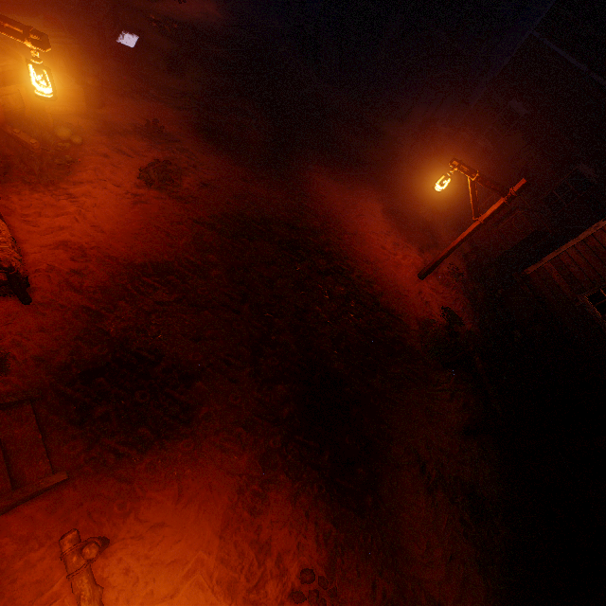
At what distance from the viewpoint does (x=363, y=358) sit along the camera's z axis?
6566 mm

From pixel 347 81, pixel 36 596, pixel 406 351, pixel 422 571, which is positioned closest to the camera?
pixel 36 596

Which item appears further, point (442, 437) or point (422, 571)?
point (442, 437)

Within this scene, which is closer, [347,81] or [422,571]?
[422,571]

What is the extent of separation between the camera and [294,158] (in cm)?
991

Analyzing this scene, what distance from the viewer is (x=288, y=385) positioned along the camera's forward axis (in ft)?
18.3

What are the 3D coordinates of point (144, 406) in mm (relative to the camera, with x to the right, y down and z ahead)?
(-2382, 1557, 4551)

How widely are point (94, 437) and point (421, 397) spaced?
597 cm

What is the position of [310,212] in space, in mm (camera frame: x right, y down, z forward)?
(203, -2579, 8641)

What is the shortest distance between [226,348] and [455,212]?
35.5 ft

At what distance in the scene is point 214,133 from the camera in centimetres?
900

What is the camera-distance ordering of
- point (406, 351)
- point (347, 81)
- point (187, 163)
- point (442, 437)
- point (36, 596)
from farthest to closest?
point (347, 81) → point (187, 163) → point (406, 351) → point (442, 437) → point (36, 596)

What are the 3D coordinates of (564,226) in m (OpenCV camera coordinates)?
(9.09, -2.65, 10.52)

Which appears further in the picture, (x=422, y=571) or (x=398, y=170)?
(x=398, y=170)

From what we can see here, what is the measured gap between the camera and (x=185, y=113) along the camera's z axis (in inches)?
354

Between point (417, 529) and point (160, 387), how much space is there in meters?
4.83

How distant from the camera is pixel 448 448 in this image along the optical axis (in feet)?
20.1

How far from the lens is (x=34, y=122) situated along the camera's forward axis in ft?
20.8

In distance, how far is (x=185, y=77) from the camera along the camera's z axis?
10.1 m

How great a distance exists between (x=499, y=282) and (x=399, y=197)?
4589 mm

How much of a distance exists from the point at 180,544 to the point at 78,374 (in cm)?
274

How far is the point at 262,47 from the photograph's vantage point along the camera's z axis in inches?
554

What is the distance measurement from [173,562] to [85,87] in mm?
9809
